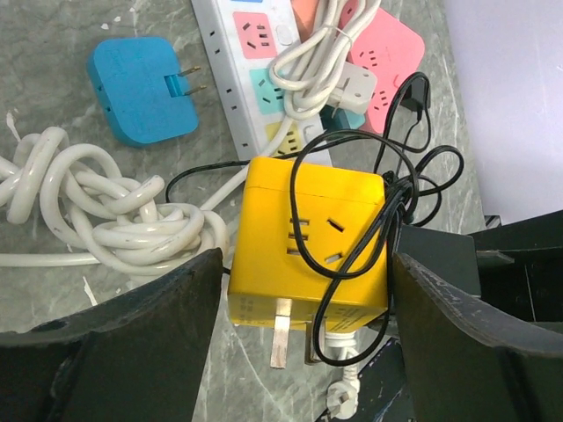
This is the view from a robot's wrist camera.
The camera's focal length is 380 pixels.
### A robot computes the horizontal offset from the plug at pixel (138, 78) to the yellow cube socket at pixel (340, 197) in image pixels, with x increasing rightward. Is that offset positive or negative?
positive

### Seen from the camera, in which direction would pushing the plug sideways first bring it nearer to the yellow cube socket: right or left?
right

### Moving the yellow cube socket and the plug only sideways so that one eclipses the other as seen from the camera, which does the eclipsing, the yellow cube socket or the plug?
the yellow cube socket

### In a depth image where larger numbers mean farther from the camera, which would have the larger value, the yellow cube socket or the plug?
the plug

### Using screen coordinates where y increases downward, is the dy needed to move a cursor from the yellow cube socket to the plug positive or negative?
negative

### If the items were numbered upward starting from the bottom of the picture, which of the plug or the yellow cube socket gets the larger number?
the plug

